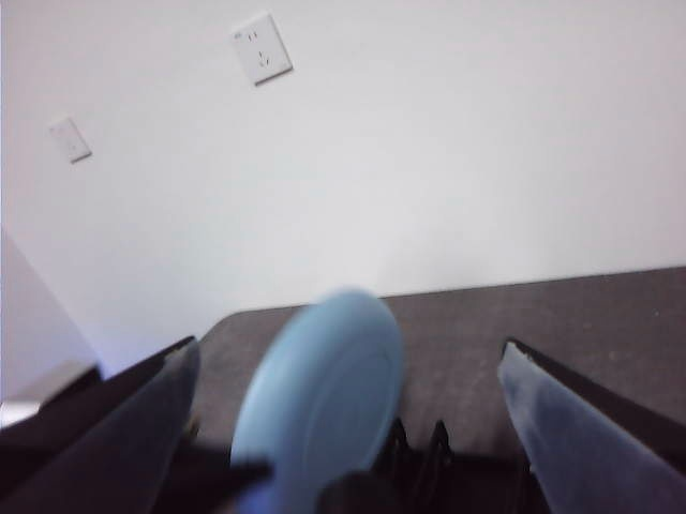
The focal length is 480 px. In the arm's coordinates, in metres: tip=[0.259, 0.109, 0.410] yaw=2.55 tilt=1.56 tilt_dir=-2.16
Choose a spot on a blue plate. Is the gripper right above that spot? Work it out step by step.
Blue plate: at (323, 402)
Spot straight below the gripper: below the picture
Error right in the picture ≈ -0.052 m
Error up in the picture ≈ 0.122 m
Picture right, in the arm's axes = (cos(yaw), sin(yaw)) = (cos(2.55), sin(2.55)) = (-0.830, 0.558)
Picture up, in the arm's axes = (-sin(yaw), cos(yaw)) = (-0.558, -0.830)
Move = error right · picture right + error up · picture up = -0.052 · (-0.830, 0.558) + 0.122 · (-0.558, -0.830) = (-0.025, -0.130) m
New position = tip + move = (0.259, 0.109) + (-0.025, -0.130) = (0.234, -0.021) m
Distance to move = √((-0.025)² + (-0.130)²) = 0.132 m
Lined up (within 0.02 m)? 0.132 ≥ 0.02, so no
